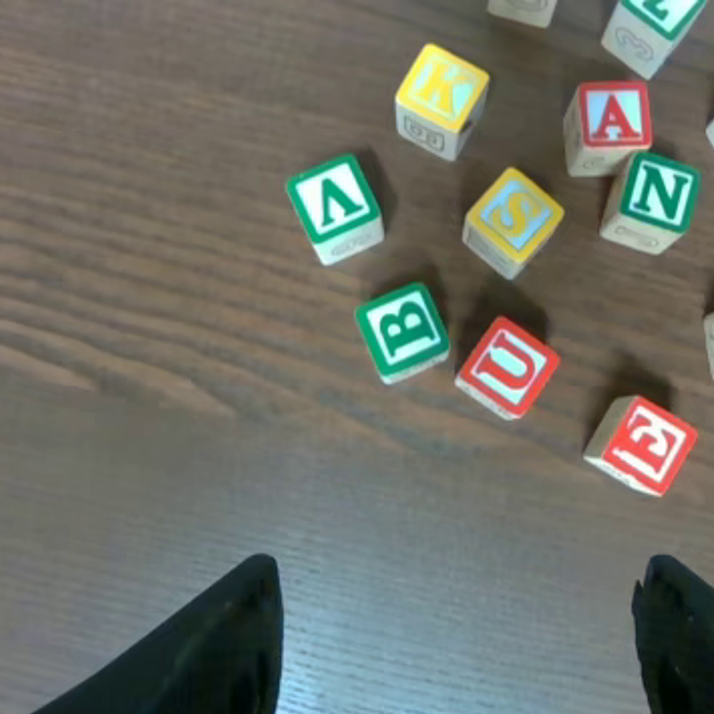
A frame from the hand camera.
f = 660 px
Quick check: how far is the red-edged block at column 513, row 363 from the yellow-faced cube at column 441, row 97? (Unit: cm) 11.3
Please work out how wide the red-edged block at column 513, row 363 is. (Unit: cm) 3.1
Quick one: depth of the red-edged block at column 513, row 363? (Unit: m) 0.256
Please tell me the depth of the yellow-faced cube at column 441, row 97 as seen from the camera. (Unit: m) 0.267
